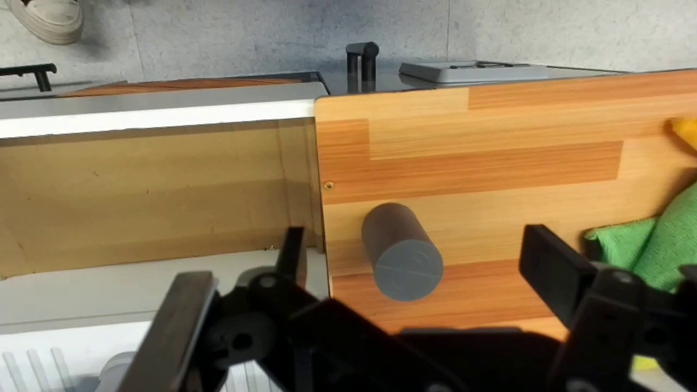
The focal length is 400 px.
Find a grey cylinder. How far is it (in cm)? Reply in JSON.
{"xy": [405, 257], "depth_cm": 23.8}
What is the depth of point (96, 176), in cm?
36.1
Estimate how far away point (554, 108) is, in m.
0.281
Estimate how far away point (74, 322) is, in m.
0.324
